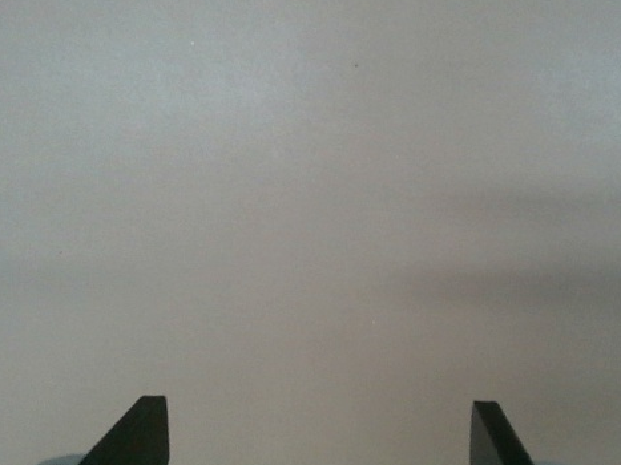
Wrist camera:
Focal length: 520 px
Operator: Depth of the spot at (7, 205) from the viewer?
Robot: 23.2 inches
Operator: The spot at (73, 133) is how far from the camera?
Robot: 22.2 inches
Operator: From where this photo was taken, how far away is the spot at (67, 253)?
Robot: 23.3 inches
